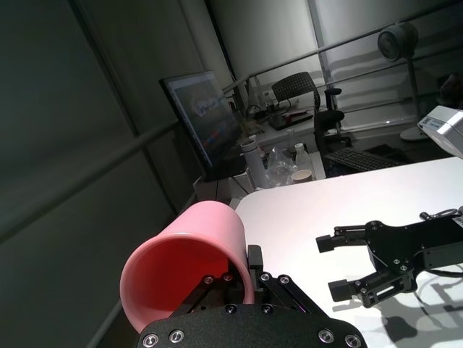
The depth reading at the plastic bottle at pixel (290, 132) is 52.8 inches.
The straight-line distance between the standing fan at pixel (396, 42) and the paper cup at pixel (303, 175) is 76.3 inches.
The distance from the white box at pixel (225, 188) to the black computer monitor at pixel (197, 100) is 15.6 inches.
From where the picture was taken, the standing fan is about 88.4 inches away.
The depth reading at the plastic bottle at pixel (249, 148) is 45.2 inches.
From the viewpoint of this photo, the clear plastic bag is 45.3 inches away.
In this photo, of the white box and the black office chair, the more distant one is the black office chair.
